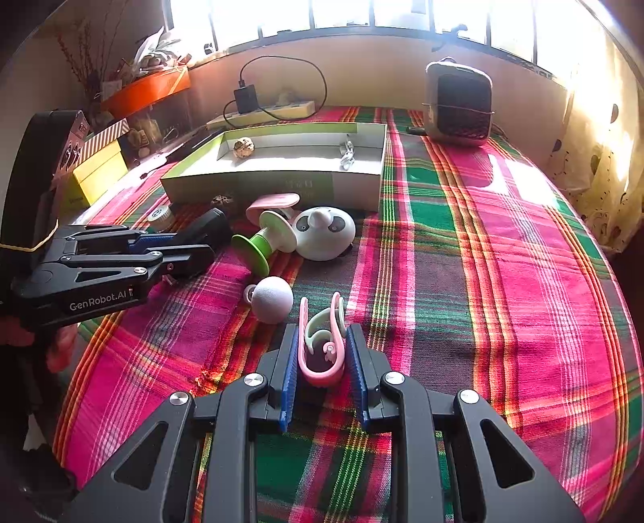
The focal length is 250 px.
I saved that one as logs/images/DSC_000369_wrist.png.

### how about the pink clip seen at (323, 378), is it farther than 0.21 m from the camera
no

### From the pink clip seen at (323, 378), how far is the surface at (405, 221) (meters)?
0.136 m

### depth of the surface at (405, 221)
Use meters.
0.184 m

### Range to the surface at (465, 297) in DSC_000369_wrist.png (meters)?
0.137 m

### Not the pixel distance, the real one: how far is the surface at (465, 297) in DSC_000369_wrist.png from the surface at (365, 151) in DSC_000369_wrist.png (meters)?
0.224 m

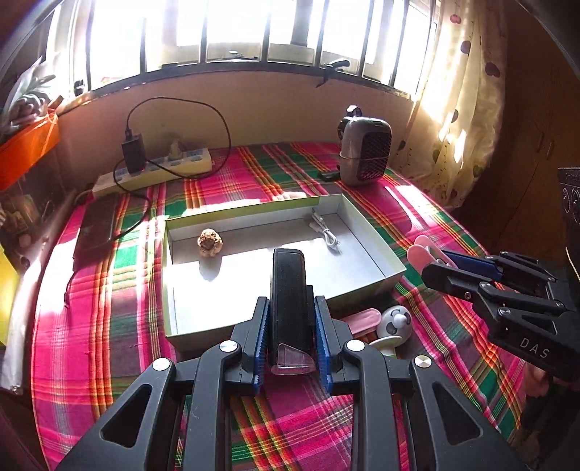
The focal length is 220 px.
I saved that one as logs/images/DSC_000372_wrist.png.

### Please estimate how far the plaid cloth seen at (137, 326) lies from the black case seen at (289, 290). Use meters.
0.174 m

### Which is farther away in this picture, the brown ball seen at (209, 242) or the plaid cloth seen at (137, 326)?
the brown ball

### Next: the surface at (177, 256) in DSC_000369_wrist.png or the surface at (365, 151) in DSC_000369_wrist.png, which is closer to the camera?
the surface at (177, 256) in DSC_000369_wrist.png

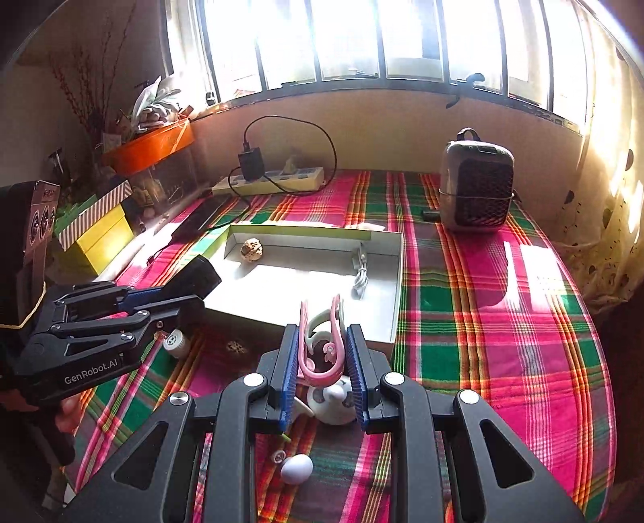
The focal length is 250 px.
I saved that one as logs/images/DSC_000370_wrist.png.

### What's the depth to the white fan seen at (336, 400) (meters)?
0.164 m

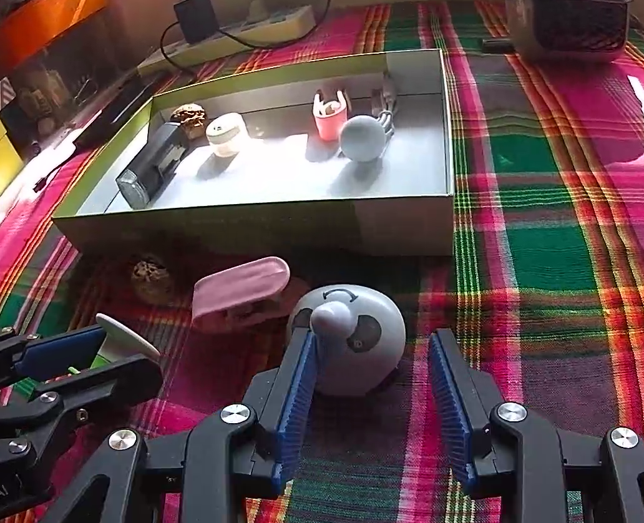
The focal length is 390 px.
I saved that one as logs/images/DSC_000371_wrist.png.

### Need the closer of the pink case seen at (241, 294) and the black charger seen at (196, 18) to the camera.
the pink case

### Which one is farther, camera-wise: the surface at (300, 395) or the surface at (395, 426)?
the surface at (395, 426)

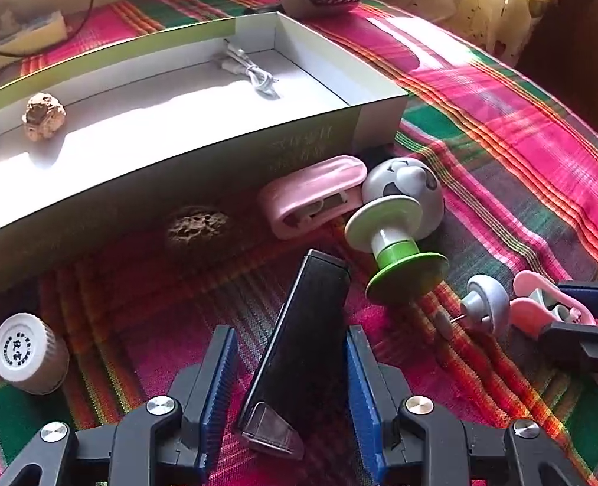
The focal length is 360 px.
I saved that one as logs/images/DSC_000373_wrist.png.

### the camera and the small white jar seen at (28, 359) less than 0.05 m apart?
no

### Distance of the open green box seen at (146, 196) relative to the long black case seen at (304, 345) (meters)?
0.086 m

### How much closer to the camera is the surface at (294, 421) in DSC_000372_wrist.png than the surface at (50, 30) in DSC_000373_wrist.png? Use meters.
0.143 m

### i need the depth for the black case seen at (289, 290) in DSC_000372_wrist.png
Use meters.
0.110 m

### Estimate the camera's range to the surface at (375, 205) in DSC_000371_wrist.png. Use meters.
0.144 m

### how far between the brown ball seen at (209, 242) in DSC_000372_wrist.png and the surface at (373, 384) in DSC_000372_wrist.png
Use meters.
0.212 m

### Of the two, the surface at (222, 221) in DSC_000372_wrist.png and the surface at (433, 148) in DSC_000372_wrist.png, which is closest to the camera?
the surface at (222, 221) in DSC_000372_wrist.png

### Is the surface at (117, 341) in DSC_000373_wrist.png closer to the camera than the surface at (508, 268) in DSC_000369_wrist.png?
yes

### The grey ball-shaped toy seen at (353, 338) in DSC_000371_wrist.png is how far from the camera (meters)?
0.124 m

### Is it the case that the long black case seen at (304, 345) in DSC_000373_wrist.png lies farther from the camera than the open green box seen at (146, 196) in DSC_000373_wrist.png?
no

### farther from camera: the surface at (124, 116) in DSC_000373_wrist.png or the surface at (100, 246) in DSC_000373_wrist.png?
the surface at (124, 116) in DSC_000373_wrist.png

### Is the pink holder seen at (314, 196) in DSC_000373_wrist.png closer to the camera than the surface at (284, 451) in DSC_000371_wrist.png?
no

